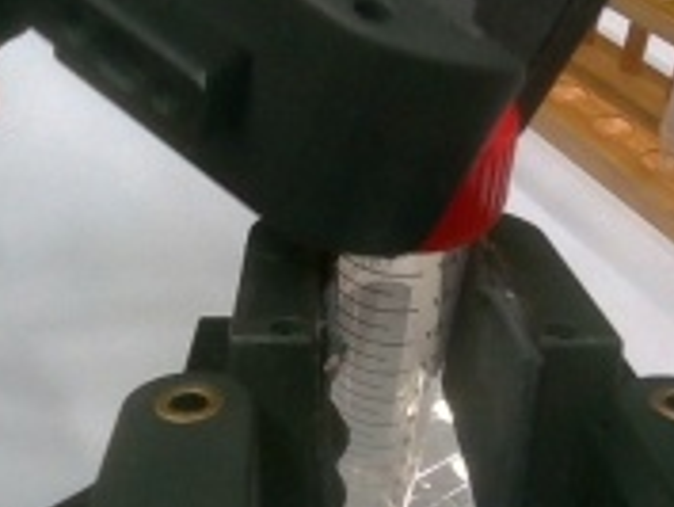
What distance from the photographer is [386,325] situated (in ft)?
0.32

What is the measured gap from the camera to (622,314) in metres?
0.32

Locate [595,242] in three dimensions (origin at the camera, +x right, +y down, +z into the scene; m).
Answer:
(0.105, -0.005, 0.342)

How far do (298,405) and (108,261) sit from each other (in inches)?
10.53

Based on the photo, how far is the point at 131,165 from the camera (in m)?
0.38

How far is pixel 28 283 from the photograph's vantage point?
33.3 centimetres

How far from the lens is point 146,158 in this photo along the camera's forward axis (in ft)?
1.26

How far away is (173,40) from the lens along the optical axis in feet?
0.17

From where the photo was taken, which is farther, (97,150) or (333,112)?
(97,150)

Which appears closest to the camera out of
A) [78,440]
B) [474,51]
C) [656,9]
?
[474,51]

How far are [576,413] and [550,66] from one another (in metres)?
0.04

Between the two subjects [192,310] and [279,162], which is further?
[192,310]

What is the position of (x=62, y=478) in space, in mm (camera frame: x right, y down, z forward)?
(-91, 74, 272)

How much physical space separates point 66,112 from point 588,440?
0.37 metres

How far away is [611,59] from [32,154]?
0.28 metres

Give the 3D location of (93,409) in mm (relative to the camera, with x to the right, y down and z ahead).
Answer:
(-86, 55, 290)

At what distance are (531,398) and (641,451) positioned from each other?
0.01 metres

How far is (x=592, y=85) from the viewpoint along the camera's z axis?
0.39 metres

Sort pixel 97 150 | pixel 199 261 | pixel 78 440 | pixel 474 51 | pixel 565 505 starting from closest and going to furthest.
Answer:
1. pixel 474 51
2. pixel 565 505
3. pixel 78 440
4. pixel 199 261
5. pixel 97 150

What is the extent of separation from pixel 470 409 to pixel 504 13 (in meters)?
0.06

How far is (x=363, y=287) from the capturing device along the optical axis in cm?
9.5

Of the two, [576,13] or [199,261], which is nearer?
[576,13]

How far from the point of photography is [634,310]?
1.036 feet
